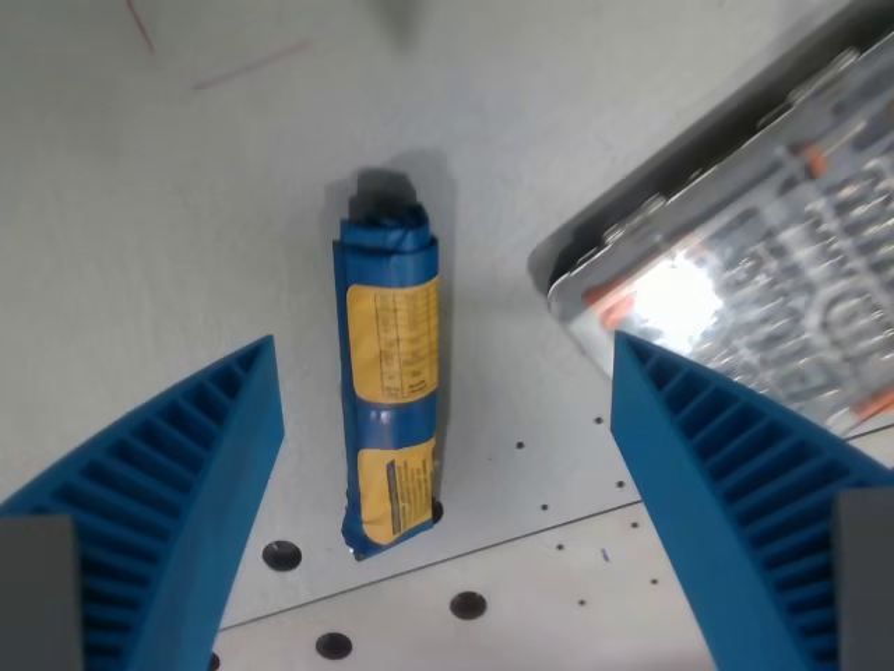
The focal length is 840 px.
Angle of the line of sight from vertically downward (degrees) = 26
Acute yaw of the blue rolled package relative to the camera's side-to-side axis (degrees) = 89
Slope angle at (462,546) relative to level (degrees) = 0
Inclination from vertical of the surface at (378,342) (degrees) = 74
